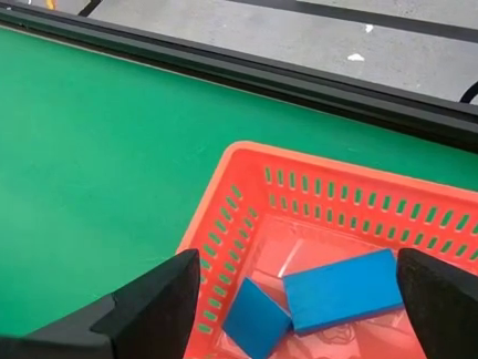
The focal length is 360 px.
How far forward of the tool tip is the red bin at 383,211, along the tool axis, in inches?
2.7

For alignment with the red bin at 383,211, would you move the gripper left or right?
right

